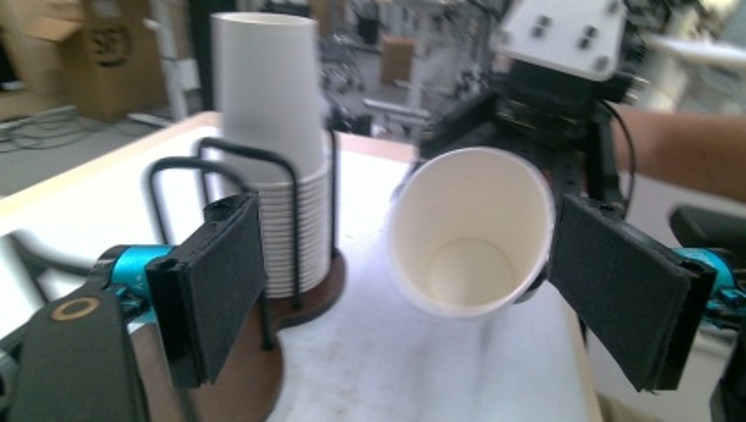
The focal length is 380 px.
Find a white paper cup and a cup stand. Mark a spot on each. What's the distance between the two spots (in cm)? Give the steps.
White paper cup: pixel (264, 58), depth ≈ 20.4 cm
Cup stand: pixel (240, 400), depth ≈ 21.0 cm
Gap in the image plane ≈ 18.7 cm
Depth gap = 21.0 - 20.4 = 0.6 cm
Distance = sqrt(gap in the image plane^2 + depth gap^2) = sqrt(18.7^2 + 0.6^2) = 18.7 cm
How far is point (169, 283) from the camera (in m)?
0.07
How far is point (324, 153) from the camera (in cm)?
25.5
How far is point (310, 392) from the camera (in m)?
0.23
